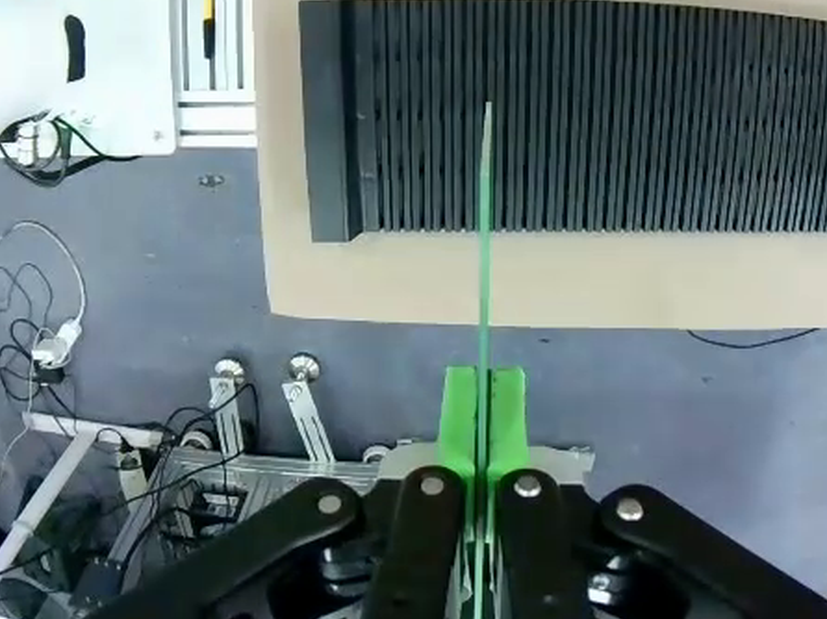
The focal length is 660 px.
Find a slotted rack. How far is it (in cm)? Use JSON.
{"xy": [675, 119], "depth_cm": 48.7}
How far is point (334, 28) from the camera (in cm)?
44.0
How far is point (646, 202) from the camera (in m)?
0.510
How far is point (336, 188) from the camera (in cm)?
47.7
